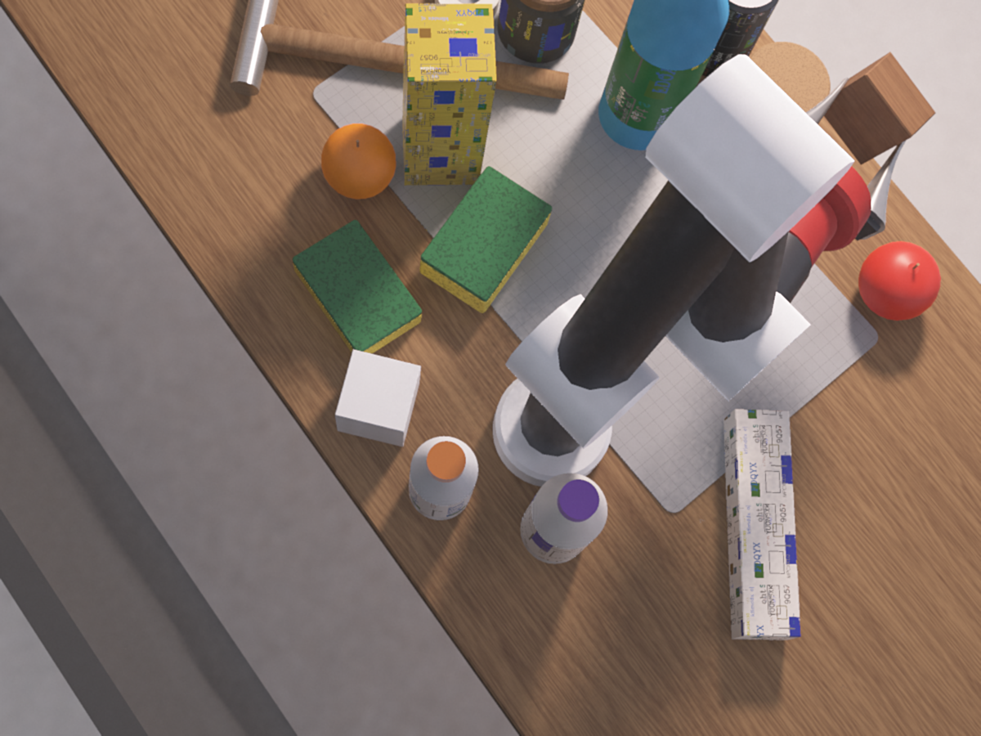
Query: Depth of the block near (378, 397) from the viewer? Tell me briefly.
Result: About 104.8 cm from the camera.
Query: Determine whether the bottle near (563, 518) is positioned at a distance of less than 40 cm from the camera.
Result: Nope
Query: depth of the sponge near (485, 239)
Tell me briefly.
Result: Looks like 111.2 cm.
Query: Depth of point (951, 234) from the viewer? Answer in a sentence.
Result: It's roughly 209.3 cm from the lens.
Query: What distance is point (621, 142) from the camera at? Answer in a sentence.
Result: It's roughly 118.3 cm from the lens.
